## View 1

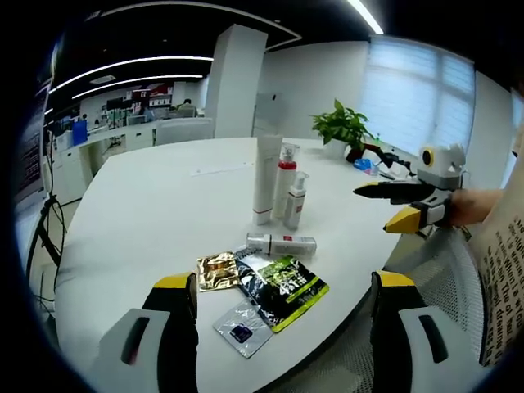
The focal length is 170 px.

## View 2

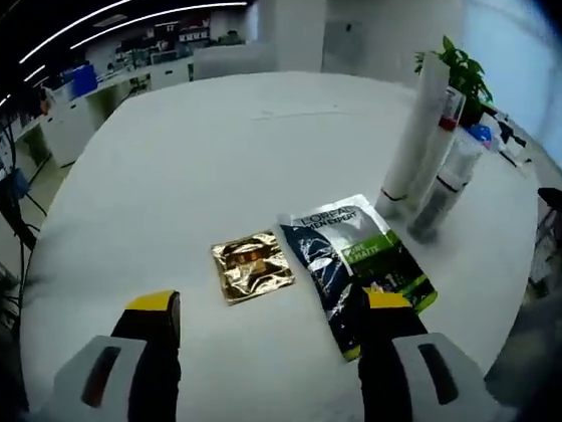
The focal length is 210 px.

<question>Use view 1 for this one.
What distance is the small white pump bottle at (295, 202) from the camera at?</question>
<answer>approx. 33.1 cm</answer>
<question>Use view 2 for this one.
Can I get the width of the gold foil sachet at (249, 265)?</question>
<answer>approx. 6.1 cm</answer>
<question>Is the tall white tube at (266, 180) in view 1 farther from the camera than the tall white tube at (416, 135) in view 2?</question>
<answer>yes</answer>
